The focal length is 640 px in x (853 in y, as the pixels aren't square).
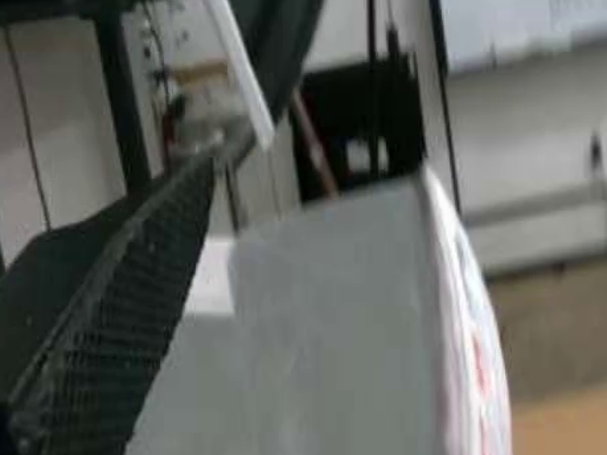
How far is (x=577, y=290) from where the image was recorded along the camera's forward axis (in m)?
2.545

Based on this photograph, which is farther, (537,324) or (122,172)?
(537,324)

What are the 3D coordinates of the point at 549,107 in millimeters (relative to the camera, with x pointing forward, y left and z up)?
(2571, -1032, 373)

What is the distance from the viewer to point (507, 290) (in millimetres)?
2690

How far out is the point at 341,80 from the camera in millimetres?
2538

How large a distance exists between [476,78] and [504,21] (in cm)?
35.4

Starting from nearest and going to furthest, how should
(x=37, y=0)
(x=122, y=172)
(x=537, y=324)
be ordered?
(x=37, y=0) < (x=122, y=172) < (x=537, y=324)

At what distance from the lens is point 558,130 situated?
8.502ft

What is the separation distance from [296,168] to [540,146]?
1034mm

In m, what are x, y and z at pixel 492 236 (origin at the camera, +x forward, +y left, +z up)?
(2.724, -0.819, -0.034)

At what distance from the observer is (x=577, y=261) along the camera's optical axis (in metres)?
2.717

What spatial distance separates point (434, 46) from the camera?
7.886 ft

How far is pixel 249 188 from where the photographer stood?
2026 millimetres

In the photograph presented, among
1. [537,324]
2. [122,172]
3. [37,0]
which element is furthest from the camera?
[537,324]

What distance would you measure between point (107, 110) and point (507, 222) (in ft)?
6.209

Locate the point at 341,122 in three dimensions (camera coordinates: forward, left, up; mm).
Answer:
(2594, -156, 317)

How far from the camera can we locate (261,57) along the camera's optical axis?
1.139 m

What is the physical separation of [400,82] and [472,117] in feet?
1.202

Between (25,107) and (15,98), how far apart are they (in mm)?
20

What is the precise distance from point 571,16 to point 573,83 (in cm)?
38.9

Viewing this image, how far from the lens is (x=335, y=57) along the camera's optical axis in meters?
2.473
